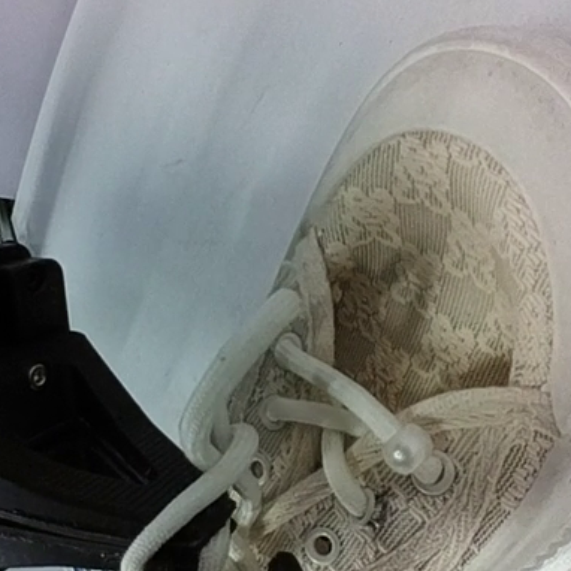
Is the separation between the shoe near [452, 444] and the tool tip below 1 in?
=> no
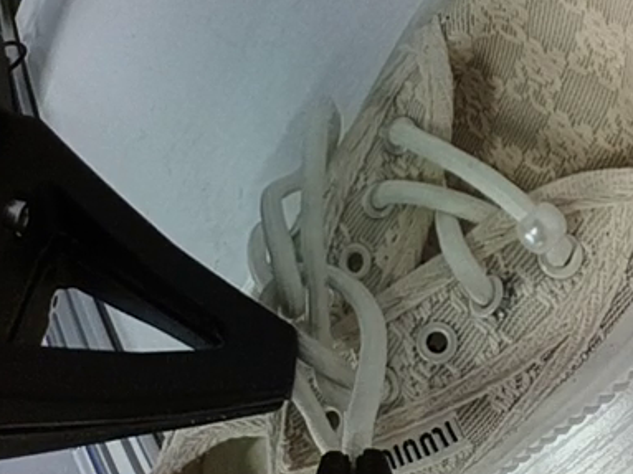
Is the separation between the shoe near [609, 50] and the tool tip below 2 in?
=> no
